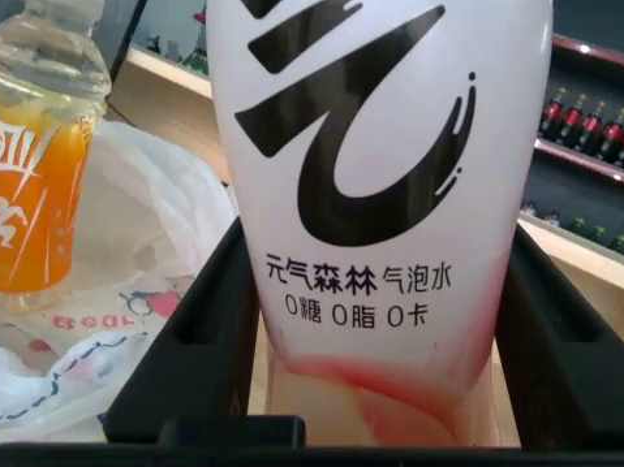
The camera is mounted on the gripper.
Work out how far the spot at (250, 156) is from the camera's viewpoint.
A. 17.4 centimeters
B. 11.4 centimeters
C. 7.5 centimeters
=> C
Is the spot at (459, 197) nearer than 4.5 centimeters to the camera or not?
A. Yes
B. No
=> B
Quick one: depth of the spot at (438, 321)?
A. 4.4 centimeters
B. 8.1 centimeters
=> B
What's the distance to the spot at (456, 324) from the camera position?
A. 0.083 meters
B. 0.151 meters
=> A
